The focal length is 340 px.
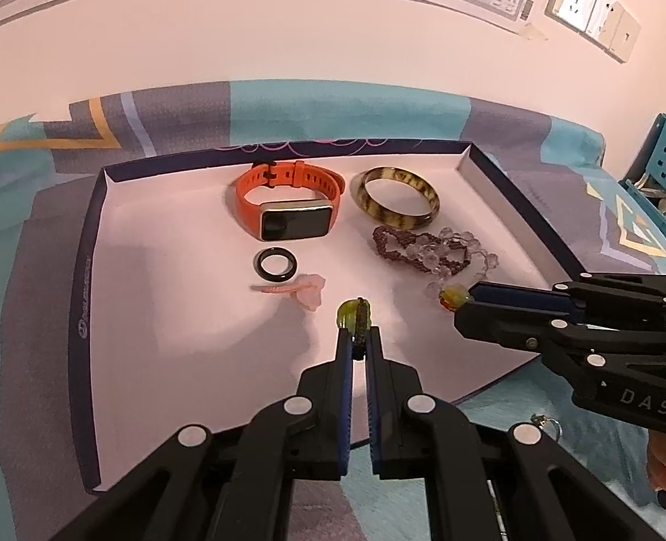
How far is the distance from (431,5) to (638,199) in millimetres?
780

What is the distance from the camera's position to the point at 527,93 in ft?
1.153

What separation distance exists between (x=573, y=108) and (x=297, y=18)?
44.6 cm

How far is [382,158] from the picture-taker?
254 millimetres

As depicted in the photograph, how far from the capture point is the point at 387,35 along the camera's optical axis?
0.257 metres

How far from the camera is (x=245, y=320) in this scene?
6.49 inches

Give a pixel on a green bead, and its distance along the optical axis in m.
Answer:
(348,312), 0.130 m

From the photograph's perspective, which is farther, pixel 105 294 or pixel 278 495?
pixel 105 294

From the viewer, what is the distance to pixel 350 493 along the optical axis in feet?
0.405

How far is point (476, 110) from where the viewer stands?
1.088 feet

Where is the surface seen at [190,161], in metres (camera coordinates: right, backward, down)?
(-0.094, -0.201, -0.069)

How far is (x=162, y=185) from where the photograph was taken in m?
0.200

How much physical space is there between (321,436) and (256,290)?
0.113m

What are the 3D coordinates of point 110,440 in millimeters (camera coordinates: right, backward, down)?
(-93, -107, 72)

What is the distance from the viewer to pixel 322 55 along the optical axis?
258mm

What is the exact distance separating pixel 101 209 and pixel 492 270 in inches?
10.15

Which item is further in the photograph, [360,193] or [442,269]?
[360,193]

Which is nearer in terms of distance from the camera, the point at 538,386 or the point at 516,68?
the point at 538,386
